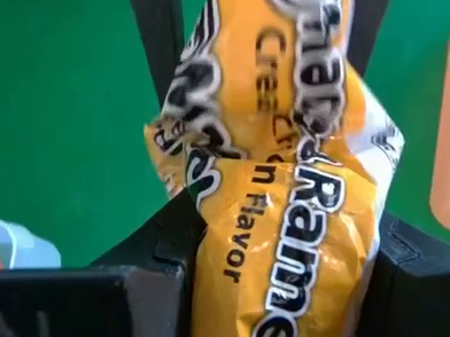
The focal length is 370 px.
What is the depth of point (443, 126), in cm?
27.0
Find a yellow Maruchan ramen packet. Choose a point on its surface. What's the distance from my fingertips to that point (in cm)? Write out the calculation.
Where the fingertips would meet: at (272, 195), depth ~ 10.9 cm
Yellow Maruchan ramen packet: at (274, 138), depth ~ 7.5 cm
Ahead = object depth - fingertip depth = 7.5 - 10.9 = -3.4 cm
Right of the fingertips ~ -0.3 cm
Down from the fingertips ~ -1.7 cm
Straight-line distance = sqrt(ahead**2 + right**2 + down**2) = sqrt((-3.4)**2 + (-0.3)**2 + (-1.7)**2) = 3.8 cm
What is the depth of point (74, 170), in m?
0.293
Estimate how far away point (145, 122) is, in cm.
30.4
